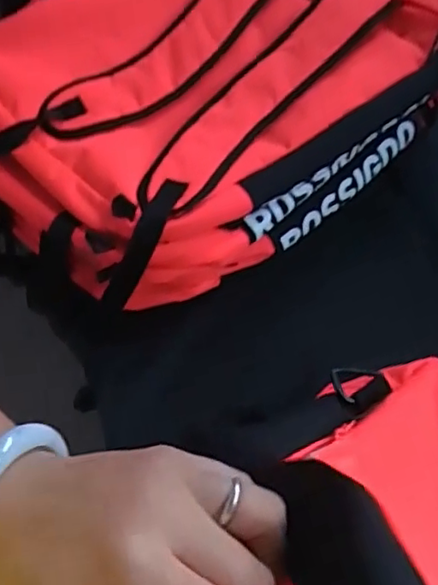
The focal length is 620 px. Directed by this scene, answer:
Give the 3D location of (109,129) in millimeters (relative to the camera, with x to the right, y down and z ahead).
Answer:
(-119, -176, 663)

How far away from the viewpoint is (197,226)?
22.80 inches

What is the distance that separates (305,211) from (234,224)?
0.09 metres

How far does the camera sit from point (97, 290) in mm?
652

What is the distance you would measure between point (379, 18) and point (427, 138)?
0.15 meters

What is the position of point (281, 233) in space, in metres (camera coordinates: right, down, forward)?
(0.065, -0.061, 0.646)

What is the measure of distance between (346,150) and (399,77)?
0.11 meters

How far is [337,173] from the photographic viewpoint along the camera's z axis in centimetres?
66.1

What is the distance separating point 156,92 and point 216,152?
0.14 metres

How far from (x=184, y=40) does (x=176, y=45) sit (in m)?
0.01

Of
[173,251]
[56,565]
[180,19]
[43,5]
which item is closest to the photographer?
[56,565]

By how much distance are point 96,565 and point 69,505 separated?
0.03 m

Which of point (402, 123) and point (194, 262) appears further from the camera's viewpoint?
point (402, 123)

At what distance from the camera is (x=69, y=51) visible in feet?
2.24

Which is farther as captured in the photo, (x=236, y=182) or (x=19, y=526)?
(x=236, y=182)

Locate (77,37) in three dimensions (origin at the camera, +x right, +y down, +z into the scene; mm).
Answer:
(-154, -277, 668)

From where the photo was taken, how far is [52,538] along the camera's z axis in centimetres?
22.3

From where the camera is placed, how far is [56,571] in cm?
21.4

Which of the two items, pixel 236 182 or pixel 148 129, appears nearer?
pixel 236 182

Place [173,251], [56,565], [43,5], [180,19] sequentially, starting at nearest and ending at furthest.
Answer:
[56,565] → [173,251] → [43,5] → [180,19]

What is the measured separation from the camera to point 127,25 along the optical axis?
2.152 ft

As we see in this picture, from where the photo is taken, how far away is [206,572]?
8.44 inches

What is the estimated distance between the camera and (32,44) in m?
0.70
